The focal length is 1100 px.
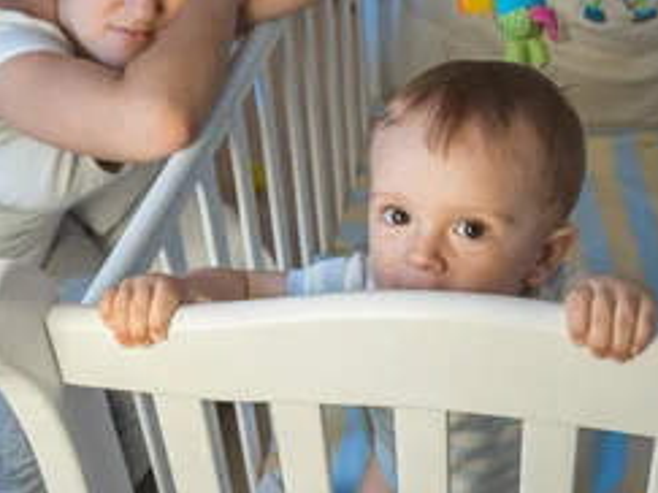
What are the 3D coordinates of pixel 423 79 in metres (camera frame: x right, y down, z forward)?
(0.08, -0.14, 0.92)

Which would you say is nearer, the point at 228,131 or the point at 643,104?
the point at 228,131

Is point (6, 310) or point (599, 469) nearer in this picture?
point (6, 310)

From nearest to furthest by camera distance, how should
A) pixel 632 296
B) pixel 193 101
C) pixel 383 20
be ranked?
pixel 632 296
pixel 193 101
pixel 383 20

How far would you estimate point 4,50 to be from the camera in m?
1.07

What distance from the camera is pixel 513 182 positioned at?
0.87 m

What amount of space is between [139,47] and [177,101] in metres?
0.19

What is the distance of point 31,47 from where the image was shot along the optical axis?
42.1 inches

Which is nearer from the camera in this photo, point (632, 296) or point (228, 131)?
point (632, 296)

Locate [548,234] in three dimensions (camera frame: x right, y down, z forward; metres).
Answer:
(0.18, -0.01, 0.92)

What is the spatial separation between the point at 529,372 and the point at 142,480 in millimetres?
1124

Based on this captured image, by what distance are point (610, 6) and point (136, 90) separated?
841mm

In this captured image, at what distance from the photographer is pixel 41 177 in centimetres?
119

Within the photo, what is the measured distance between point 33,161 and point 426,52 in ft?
2.54

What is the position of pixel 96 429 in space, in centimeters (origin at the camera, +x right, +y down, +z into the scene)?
(-17, 13, 81)

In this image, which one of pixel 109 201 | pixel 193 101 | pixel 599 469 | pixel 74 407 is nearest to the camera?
pixel 74 407

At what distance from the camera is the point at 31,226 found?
1320 mm

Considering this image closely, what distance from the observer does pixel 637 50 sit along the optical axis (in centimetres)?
162

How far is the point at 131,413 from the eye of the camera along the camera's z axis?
1393 mm

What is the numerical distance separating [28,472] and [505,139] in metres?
0.73

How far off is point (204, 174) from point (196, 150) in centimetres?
6

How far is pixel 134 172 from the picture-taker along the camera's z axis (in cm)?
159

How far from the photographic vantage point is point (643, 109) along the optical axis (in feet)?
5.56
